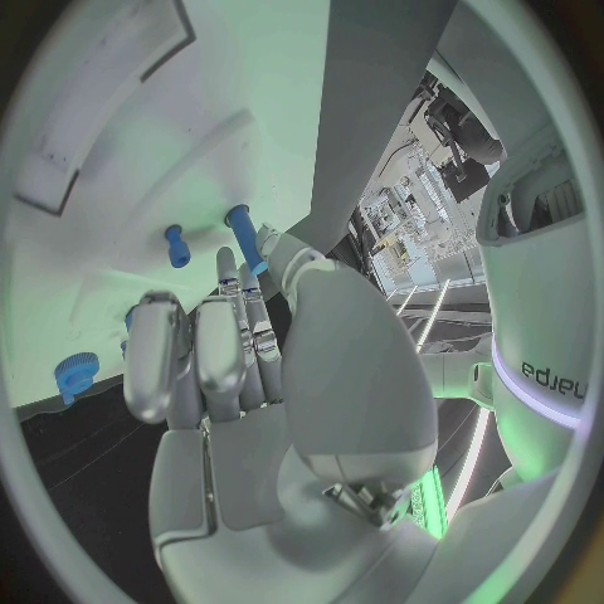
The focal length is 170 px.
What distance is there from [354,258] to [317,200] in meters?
0.532

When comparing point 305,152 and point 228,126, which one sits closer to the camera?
point 228,126

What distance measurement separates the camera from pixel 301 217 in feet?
0.716

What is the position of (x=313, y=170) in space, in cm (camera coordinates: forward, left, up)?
(14.5, -1.7, 10.0)

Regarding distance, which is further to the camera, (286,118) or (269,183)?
(269,183)

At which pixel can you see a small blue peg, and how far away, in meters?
(242,234), 0.118 meters

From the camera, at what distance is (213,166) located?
77mm

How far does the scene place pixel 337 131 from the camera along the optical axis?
0.375ft

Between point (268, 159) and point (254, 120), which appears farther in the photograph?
point (268, 159)

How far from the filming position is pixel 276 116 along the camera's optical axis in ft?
0.249

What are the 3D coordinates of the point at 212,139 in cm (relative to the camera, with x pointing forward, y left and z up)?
(6.4, 4.2, 6.5)

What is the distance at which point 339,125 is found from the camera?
0.108m

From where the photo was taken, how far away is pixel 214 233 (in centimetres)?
12.5

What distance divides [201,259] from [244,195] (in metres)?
0.065

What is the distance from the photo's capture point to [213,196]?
0.095 metres

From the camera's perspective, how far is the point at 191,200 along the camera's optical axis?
0.279ft

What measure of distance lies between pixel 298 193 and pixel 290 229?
66 mm
